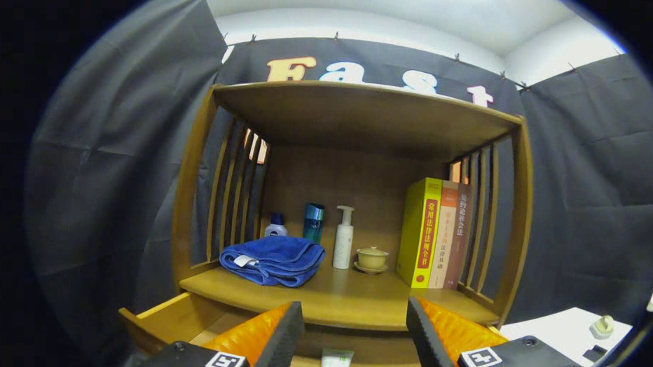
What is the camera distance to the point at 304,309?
0.291 metres

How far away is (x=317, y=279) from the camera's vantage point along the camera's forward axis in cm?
45.3

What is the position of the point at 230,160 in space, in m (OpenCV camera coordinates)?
(-0.227, -0.069, 0.508)

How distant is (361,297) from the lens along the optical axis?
0.361 meters

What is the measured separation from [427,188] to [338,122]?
26.0 cm

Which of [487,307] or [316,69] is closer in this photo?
[487,307]

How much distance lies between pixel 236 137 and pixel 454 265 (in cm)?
61.0

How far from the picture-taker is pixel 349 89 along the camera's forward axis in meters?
0.353

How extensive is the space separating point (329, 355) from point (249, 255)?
26.1 cm

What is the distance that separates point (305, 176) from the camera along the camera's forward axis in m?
0.704

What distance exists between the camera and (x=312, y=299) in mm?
337

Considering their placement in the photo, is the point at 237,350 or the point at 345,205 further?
the point at 345,205

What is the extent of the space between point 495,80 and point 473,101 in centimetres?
47.4

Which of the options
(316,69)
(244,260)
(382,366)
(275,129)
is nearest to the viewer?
(382,366)

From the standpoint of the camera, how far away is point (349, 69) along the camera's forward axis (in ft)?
4.104

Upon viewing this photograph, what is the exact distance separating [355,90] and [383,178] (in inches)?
14.99

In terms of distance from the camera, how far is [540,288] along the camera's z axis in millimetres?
750

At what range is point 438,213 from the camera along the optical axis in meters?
0.457

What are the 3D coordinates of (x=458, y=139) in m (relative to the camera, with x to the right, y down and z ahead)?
(0.296, -0.128, 0.459)

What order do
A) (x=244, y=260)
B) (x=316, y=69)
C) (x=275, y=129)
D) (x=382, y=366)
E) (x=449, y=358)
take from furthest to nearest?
(x=316, y=69)
(x=275, y=129)
(x=244, y=260)
(x=382, y=366)
(x=449, y=358)

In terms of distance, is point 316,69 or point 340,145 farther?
point 316,69

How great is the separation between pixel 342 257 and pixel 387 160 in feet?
1.174

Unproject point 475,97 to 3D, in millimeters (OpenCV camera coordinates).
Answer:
(956, -712, 1210)
